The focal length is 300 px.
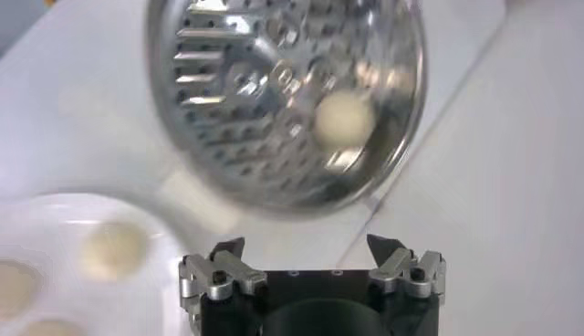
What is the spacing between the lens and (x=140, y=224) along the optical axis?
0.433 metres

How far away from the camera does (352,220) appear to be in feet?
1.950

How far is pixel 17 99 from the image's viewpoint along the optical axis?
0.376 m

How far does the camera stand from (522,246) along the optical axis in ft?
2.662

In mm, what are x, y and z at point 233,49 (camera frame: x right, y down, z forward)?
(-67, -135, 327)

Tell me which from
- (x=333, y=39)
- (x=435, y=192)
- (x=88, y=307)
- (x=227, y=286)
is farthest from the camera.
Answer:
(x=435, y=192)

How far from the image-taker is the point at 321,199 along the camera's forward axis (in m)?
0.334

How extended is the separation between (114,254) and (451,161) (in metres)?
0.673

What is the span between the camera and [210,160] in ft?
1.077

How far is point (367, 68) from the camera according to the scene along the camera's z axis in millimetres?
390

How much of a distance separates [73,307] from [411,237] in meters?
0.617

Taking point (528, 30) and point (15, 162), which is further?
point (528, 30)

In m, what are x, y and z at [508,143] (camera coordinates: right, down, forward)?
(0.532, -0.074, 0.739)

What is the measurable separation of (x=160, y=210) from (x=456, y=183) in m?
0.623

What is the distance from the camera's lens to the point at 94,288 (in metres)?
0.430

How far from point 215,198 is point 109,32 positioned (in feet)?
0.980

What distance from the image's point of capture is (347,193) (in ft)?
1.105

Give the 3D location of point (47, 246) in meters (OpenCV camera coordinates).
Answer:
(-0.333, 0.098, 0.401)

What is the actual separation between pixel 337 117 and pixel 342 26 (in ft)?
0.388

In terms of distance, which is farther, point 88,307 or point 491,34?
point 491,34

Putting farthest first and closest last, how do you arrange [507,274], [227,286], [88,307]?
1. [507,274]
2. [88,307]
3. [227,286]

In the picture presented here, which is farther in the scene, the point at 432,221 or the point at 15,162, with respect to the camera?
the point at 432,221

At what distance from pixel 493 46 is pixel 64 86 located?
0.827m
